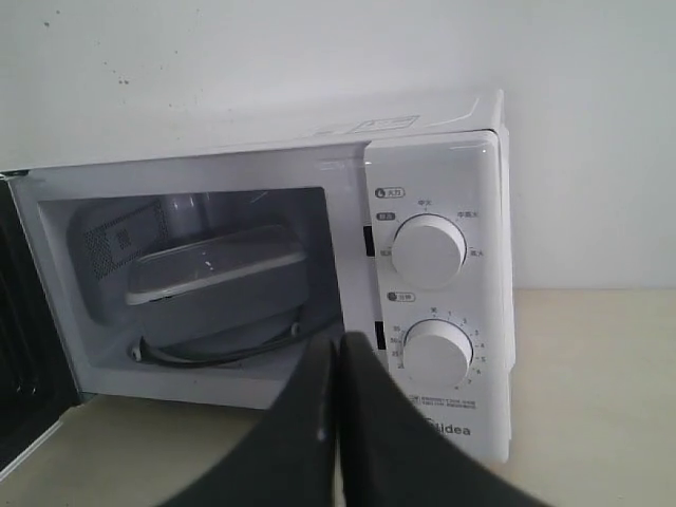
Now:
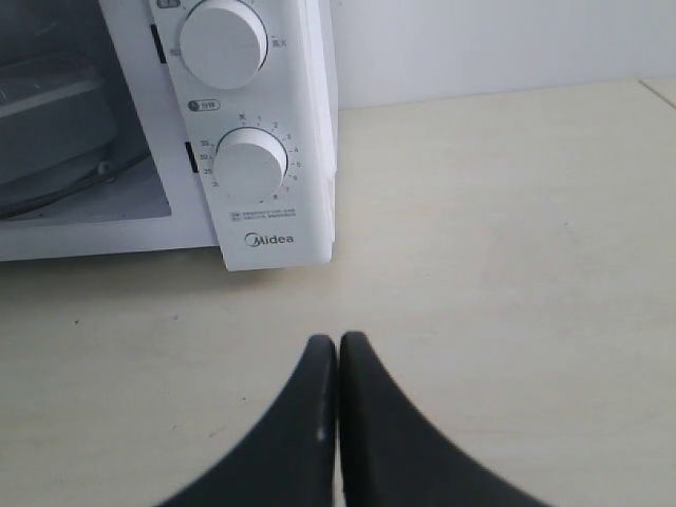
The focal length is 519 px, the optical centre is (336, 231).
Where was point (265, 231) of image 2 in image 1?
[442, 419]
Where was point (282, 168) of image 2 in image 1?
[467, 362]
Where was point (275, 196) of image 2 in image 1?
[456, 387]
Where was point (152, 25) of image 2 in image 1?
[367, 226]
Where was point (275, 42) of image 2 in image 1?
[472, 252]
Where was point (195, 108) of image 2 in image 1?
[393, 298]
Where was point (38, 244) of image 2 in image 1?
[234, 393]
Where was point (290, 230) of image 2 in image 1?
[468, 423]
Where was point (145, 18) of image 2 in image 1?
[360, 218]
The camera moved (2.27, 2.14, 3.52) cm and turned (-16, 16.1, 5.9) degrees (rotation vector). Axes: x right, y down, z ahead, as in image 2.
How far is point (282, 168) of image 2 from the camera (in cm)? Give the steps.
Match in image 1: (467, 362)
Lens distortion: small
Corrected for the turn = (467, 362) rotated by (16, -16.1, -5.9) degrees = (321, 206)
Shift in x = 321 - 282 = 39 px
Pixels from centre = 321 - 336 = -15 px
Depth = (focal length * move right - pixels from centre * move ahead) / shift = (519 * 2.27 - (-15) * 3.52) / 39 = (1178.13 - (-52.8)) / 39 = 1230.93 / 39 = 31.6 cm
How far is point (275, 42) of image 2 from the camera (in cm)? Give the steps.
Match in image 1: (472, 252)
Lens distortion: small
Corrected for the turn = (472, 252) rotated by (16, -16.1, -5.9) degrees = (318, 99)
Shift in y = 99 - 42 = 57 px
Pixels from centre = 99 - 231 = -132 px
Depth = (focal length * move down - pixels from centre * move ahead) / shift = (519 * 2.14 - (-132) * 3.52) / 57 = (1110.66 - (-464.64)) / 57 = 1575.3 / 57 = 27.6 cm
